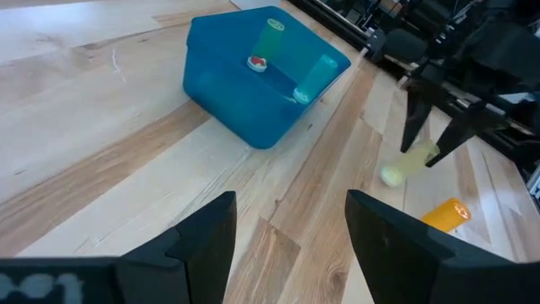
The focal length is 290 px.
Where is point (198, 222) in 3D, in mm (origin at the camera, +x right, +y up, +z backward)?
(-19, -19, -79)

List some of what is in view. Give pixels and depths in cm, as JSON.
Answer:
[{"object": "green bottle", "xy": [272, 38], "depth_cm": 35.5}]

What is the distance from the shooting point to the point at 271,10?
37.0cm

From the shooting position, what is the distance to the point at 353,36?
2.193ft

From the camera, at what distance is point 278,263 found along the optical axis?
0.688ft

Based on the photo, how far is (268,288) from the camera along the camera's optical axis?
0.634ft

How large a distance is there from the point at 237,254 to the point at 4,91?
0.648ft

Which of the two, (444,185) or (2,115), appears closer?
(2,115)

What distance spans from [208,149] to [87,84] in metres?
0.112

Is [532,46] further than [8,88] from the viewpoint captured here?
Yes

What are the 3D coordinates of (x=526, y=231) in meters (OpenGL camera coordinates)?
(0.389, -0.121, -0.438)

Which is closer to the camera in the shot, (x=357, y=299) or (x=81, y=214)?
(x=81, y=214)

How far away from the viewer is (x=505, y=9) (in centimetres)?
26.6

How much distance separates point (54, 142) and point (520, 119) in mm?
396

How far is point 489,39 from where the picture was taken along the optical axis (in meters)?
0.248

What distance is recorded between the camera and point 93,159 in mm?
196

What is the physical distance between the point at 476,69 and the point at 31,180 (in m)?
0.365

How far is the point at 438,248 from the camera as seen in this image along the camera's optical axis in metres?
0.062
